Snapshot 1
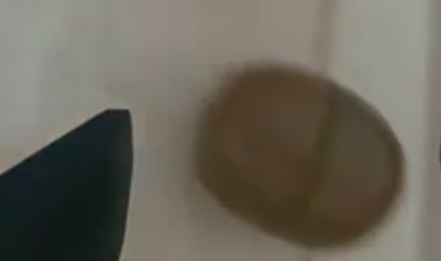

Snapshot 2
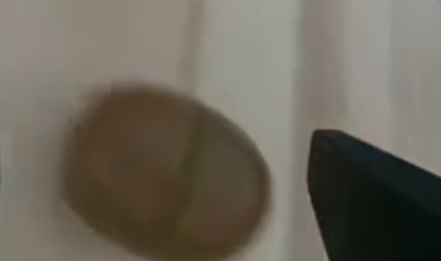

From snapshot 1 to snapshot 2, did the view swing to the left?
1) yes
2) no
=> 2)
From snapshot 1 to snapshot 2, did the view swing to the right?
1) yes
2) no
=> 1)
